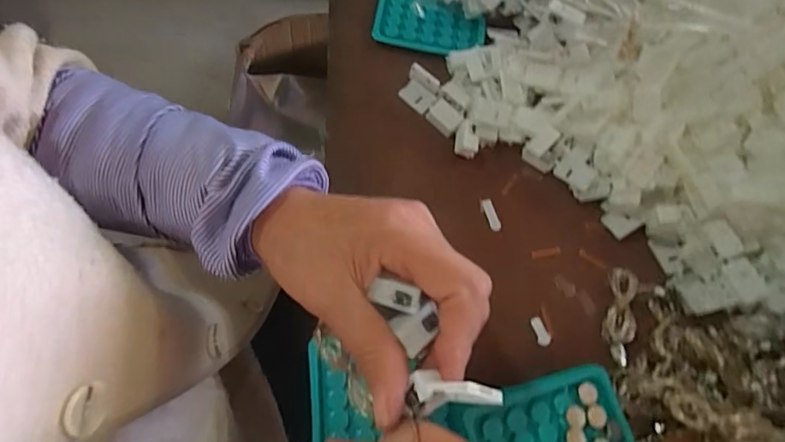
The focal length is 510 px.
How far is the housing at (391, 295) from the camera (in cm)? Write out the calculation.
Endpoints: (369, 288), (421, 305)
True span ≈ 2.6 cm
Span in the image = √((421 - 369)² + (305 - 288)²) = 55 px
Depth = focal length · true span / span in the image = 510 · 2.6 / 55 = 24.1 cm
